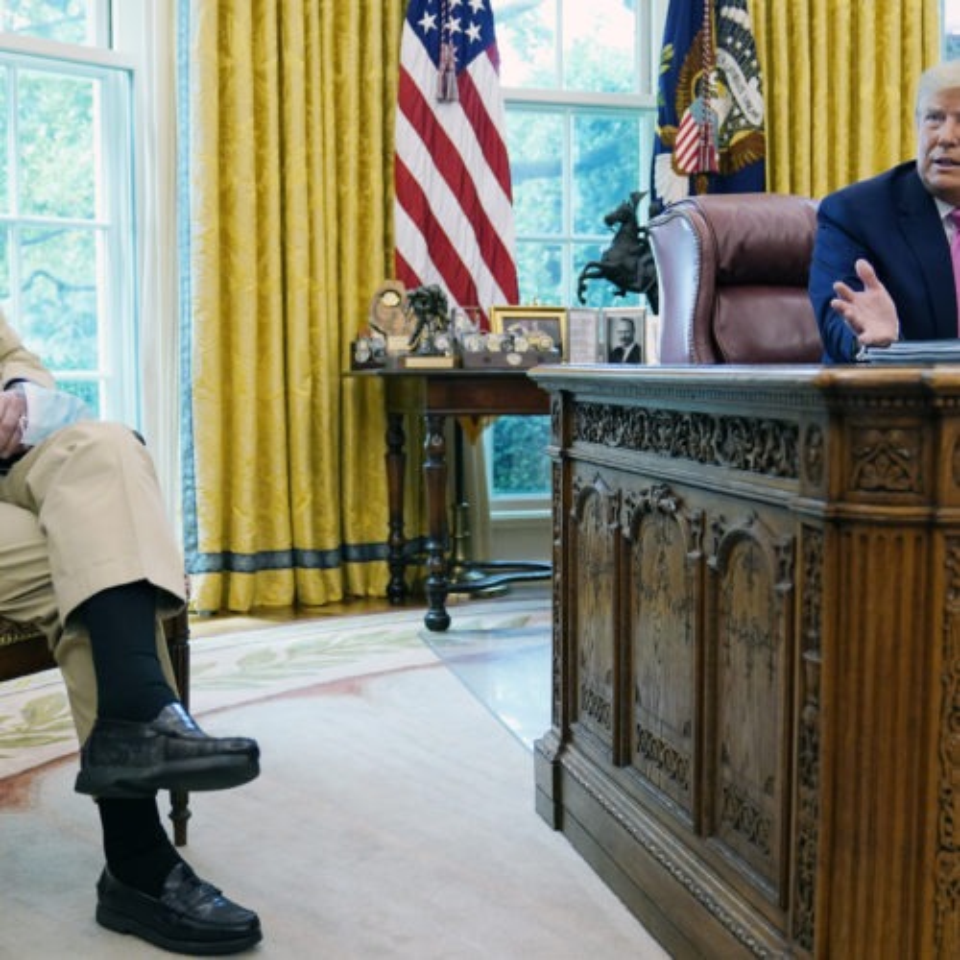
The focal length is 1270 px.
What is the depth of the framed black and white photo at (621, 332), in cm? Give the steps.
Edges: (624, 307), (624, 364)
Physical size ≈ 18.2 cm
Size in pixels = 364 − 307 = 57 px
Distance = focal length × physical size / size in pixels = 1270 × 18.2 / 57 = 405.5 cm
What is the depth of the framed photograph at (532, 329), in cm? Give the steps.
Edges: (491, 328), (567, 328)
Physical size ≈ 24.6 cm
Size in pixels = 567 − 491 = 76 px
Distance = focal length × physical size / size in pixels = 1270 × 24.6 / 76 = 411.1 cm
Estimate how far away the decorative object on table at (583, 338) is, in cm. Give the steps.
Edges: (585, 307), (585, 364)
Physical size ≈ 18.0 cm
Size in pixels = 364 − 307 = 57 px
Distance = focal length × physical size / size in pixels = 1270 × 18.0 / 57 = 401.1 cm
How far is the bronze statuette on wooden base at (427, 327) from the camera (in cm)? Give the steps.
Edges: (433, 284), (431, 368)
Physical size ≈ 26.0 cm
Size in pixels = √((433 − 431)² + (368 − 284)²) = 84 px
Distance = focal length × physical size / size in pixels = 1270 × 26.0 / 84 = 393.1 cm
